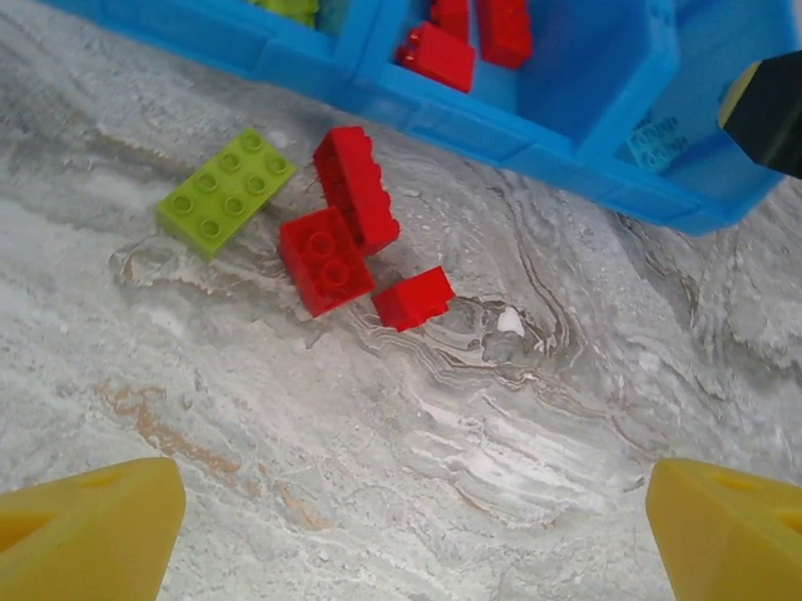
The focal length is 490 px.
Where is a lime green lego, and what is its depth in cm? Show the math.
Position in the image: (234, 184)
Endpoints: (178, 238), (270, 144)
Apparent size = sqrt((270 - 178)**2 + (238 - 144)**2) = 132 px
Actual size ~ 6.5 cm
Depth = focal length * actual size / apparent size = 490 * 6.5 / 132 = 24.1 cm
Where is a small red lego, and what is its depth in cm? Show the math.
Position in the image: (432, 53)
Endpoints: (407, 39), (473, 72)
Apparent size = sqrt((473 - 407)**2 + (72 - 39)**2) = 74 px
Actual size ~ 4.4 cm
Depth = focal length * actual size / apparent size = 490 * 4.4 / 74 = 29.1 cm
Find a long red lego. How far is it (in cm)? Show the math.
Position in the image: (505, 24)
Endpoints: (480, 36), (530, 31)
Apparent size = sqrt((530 - 480)**2 + (36 - 31)**2) = 50 px
Actual size ~ 3.7 cm
Depth = focal length * actual size / apparent size = 490 * 3.7 / 50 = 36.3 cm
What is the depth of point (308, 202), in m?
0.27
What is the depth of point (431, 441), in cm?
27.7
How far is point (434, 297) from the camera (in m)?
0.26
